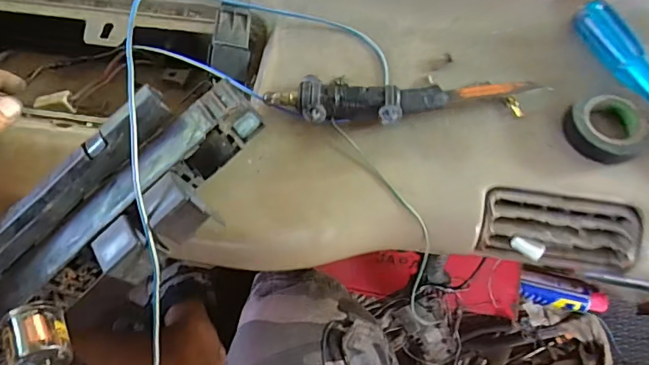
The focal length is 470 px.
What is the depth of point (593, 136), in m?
0.306
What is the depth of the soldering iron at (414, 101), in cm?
32.9
